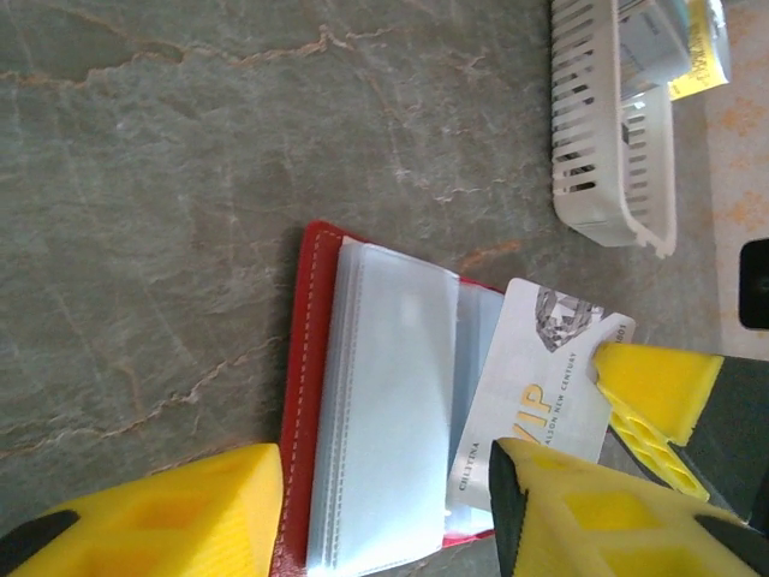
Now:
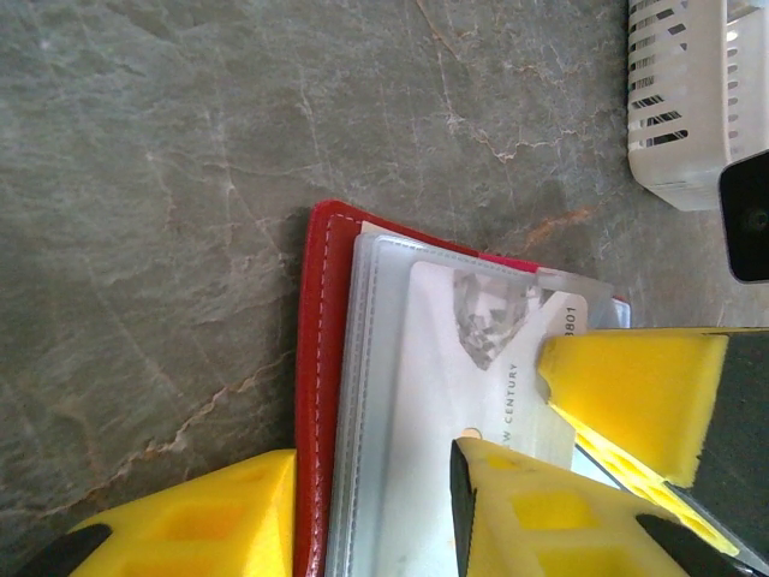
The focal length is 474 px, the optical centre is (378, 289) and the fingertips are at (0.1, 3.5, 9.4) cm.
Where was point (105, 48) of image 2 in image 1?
[155, 126]
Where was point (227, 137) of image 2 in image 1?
[232, 185]
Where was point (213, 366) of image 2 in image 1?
[218, 344]
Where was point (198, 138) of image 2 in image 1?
[213, 185]
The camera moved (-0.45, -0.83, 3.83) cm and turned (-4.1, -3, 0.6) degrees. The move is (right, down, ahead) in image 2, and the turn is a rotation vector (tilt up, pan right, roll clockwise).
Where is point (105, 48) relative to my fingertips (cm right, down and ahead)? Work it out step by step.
Same point in image 1: (155, 126)
Lens distortion: small
With the camera's turn undone = (155, 126) rotated by (4.1, 3, -0.6) degrees = (177, 94)
Shift in x = 177 - 105 = 72 px
Pixels from centre = 177 - 378 = -201 px
Depth = (focal length * move right - pixels from centre * move ahead) / shift = (474 * (-0.45) - (-201) * 3.83) / 72 = (-213.3 - (-769.83)) / 72 = 556.53 / 72 = 7.7 cm
Right of the camera = (x - centre x) * depth / focal length = (105 - 378) * 7.7 / 474 = -4.4 cm
Down from the camera = (y - centre y) * depth / focal length = (48 - 289) * 7.7 / 474 = -3.9 cm
From the fingertips = (right, down, depth) - fingertips = (-4.4, -3.9, 7.7) - (0.1, 3.5, 9.4) = (-4.5, -7.4, -1.7) cm
If I closed now, would that point be between the fingertips? no
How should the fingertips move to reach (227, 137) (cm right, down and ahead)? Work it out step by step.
Same point in image 1: (232, 185)
Lens distortion: small
With the camera's turn undone = (232, 185) rotated by (4.1, 3, -0.6) degrees = (255, 152)
Shift in x = 255 - 227 = 28 px
Pixels from centre = 255 - 378 = -123 px
Depth = (focal length * move right - pixels from centre * move ahead) / shift = (474 * (-0.45) - (-123) * 3.83) / 28 = (-213.3 - (-471.09)) / 28 = 257.79 / 28 = 9.2 cm
Right of the camera = (x - centre x) * depth / focal length = (227 - 378) * 9.2 / 474 = -2.9 cm
Down from the camera = (y - centre y) * depth / focal length = (137 - 289) * 9.2 / 474 = -3.0 cm
From the fingertips = (right, down, depth) - fingertips = (-2.9, -3.0, 9.2) - (0.1, 3.5, 9.4) = (-3.0, -6.5, -0.2) cm
If I closed now, would that point be between the fingertips? no
